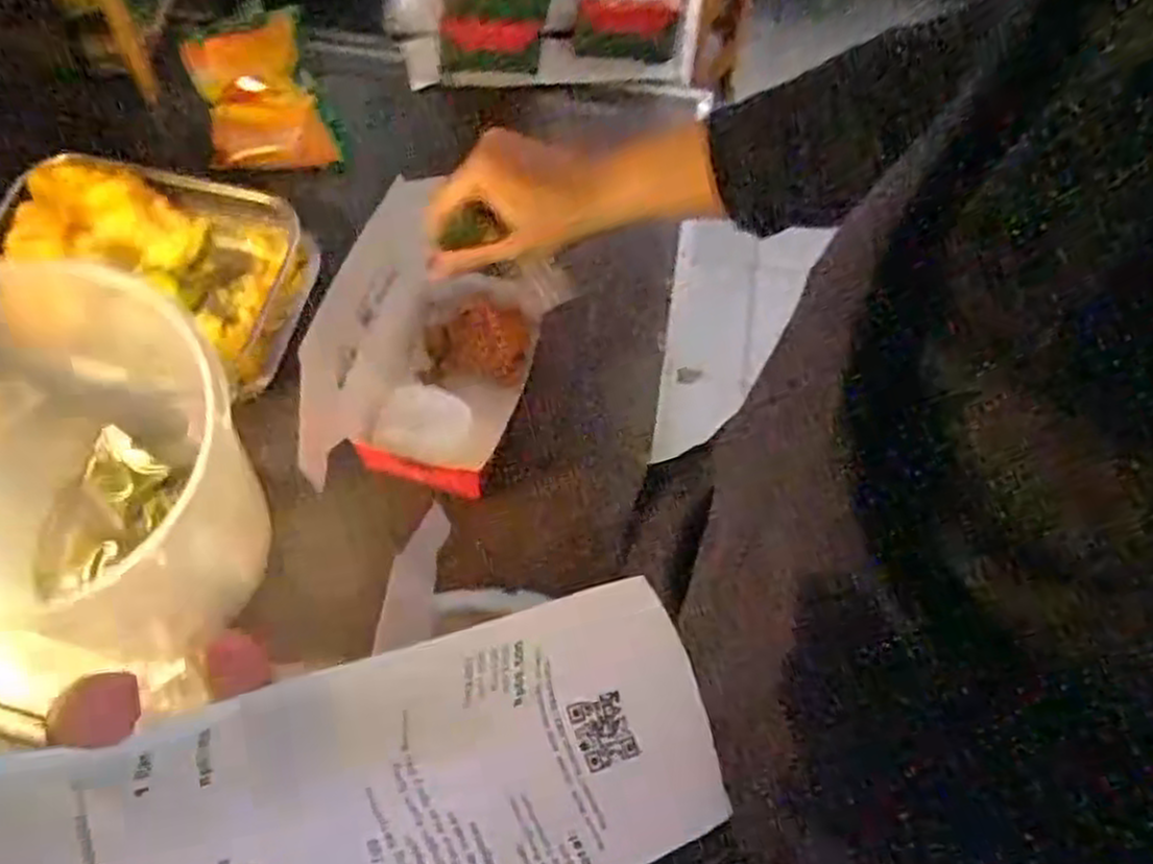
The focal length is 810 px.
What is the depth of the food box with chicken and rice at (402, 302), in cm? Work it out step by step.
Edge pixels: (439, 182), (301, 472)
Real size ~ 26.0 cm
Size in pixels = sqrt((439 - 301)**2 + (472 - 182)**2) = 321 px
Depth = focal length * real size / size in pixels = 810 * 26.0 / 321 = 65.6 cm
